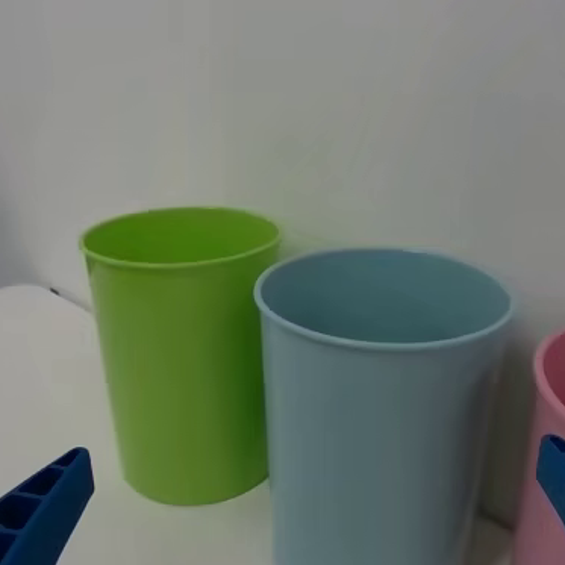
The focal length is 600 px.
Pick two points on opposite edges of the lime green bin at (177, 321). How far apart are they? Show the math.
True size ≈ 26.5 cm
Opposite edges: (179, 208), (179, 503)
Size in the image = 503 - 208 = 295 px
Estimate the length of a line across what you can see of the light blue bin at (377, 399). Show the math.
True size ≈ 14.3 cm
Opposite edges: (268, 448), (484, 431)
Size in the image = √((484 - 268)² + (448 - 431)²) = 217 px
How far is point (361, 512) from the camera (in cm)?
36.4
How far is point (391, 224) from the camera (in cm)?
47.5
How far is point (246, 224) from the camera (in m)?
0.55
